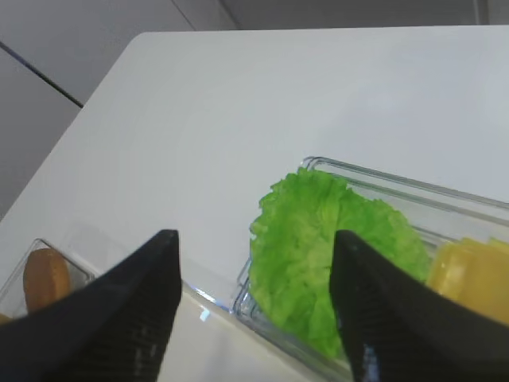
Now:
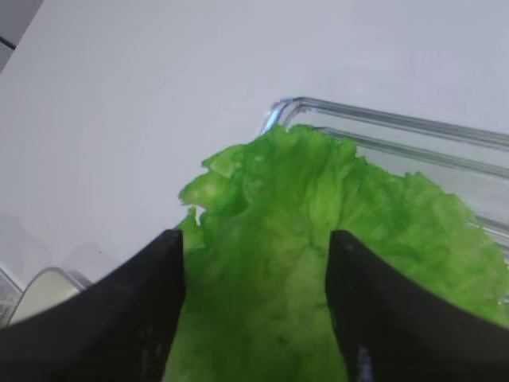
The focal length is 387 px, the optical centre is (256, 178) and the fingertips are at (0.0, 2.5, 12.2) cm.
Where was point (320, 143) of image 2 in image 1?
[326, 178]
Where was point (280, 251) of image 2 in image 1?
[303, 234]
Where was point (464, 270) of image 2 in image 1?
[403, 248]
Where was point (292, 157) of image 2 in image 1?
[310, 184]
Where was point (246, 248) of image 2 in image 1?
[284, 229]
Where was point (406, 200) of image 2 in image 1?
[374, 213]
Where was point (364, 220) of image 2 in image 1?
[351, 222]
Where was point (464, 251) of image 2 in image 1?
[403, 239]
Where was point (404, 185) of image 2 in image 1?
[373, 205]
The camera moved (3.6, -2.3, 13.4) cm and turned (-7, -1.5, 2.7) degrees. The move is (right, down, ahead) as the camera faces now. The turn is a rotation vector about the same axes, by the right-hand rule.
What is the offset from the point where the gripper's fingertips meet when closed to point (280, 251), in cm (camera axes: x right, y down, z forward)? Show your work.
Match in image 1: (303, 234)
Lens distortion: small
Corrected for the turn = (303, 234) rotated by (7, 1.5, -2.7) degrees = (314, 184)
Disparity in y = 184 − 251 = -67 px
Pixels from centre = 184 − 178 = 6 px
Depth = (focal length × move down − pixels from centre × move ahead) / disparity = (387 × (-2.3) − 6 × 13.4) / (-67) = (-890.1 − 80.4) / (-67) = -970.5 / (-67) = 14.5 cm
Right of the camera = (x − centre x) × depth / focal length = (280 − 256) × 14.5 / 387 = 0.9 cm
Down from the camera = (y − centre y) × depth / focal length = (251 − 178) × 14.5 / 387 = 2.7 cm
From the fingertips = (right, down, depth) − fingertips = (0.9, 2.7, 14.5) − (0.0, 2.5, 12.2) = (0.9, 0.2, 2.3) cm
Would the fingertips close on that exact spot? no
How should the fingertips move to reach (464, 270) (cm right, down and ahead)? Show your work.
Match in image 1: (403, 248)
Lens distortion: small
Corrected for the turn = (403, 248) rotated by (7, 1.5, -2.7) degrees = (415, 193)
Disparity in y = 193 − 270 = -77 px
Pixels from centre = 193 − 178 = 15 px
Depth = (focal length × move down − pixels from centre × move ahead) / disparity = (387 × (-2.3) − 15 × 13.4) / (-77) = (-890.1 − 201) / (-77) = -1091.1 / (-77) = 14.2 cm
Right of the camera ≈ 7.5 cm
Down from the camera ≈ 3.3 cm
From the fingertips = (right, down, depth) − fingertips = (7.5, 3.3, 14.2) − (0.0, 2.5, 12.2) = (7.5, 0.8, 2.0) cm
Would the fingertips close on that exact spot? no
